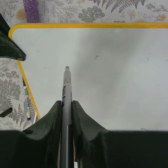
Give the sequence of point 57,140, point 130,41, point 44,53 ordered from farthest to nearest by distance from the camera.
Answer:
point 44,53
point 130,41
point 57,140

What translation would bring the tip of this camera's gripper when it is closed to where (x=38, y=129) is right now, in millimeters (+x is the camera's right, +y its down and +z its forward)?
(-7, 4, -73)

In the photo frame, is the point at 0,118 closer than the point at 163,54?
No

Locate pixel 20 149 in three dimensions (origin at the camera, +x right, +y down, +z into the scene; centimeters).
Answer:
(-1.4, 1.5, 3.3)

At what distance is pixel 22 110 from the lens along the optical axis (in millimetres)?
432

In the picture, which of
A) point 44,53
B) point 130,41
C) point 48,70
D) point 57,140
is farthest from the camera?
point 48,70

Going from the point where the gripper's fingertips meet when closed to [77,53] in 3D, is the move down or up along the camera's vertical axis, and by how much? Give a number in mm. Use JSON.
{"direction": "up", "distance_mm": 67}

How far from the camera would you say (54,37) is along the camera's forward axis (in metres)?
0.218

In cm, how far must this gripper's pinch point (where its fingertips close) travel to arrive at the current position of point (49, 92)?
16.3

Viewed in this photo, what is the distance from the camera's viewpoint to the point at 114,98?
29.3 cm

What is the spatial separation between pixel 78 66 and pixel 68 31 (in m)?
0.061

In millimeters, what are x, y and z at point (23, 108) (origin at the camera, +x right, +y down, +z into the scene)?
(-181, 72, 432)

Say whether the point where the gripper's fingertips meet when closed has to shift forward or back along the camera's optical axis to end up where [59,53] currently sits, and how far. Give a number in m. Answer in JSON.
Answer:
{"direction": "forward", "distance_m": 0.088}

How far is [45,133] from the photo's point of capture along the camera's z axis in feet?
0.233

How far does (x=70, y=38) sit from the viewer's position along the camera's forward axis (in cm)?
21.7

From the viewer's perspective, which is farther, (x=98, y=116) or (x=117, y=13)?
(x=117, y=13)

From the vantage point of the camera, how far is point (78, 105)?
0.130 m

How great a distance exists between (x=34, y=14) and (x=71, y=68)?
279mm

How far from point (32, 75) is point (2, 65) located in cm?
24.3

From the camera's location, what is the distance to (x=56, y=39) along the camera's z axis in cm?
22.0

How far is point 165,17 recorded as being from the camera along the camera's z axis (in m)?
0.423

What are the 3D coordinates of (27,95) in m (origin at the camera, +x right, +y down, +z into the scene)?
(-0.165, 0.033, 0.429)

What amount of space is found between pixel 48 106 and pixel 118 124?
16.3 centimetres

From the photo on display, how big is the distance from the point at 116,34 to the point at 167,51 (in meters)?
0.074

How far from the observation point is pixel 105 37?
0.690ft

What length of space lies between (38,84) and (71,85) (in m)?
0.154
